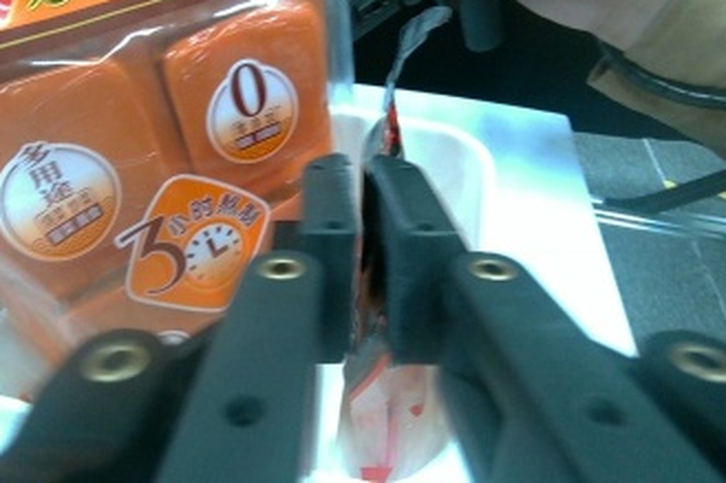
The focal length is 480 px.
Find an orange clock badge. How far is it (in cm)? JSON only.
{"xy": [195, 241], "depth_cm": 17.6}
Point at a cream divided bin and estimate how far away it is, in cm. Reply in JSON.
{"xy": [504, 188], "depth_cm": 32.9}
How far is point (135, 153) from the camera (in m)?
0.151
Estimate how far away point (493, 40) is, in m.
0.315
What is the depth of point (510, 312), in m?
0.068
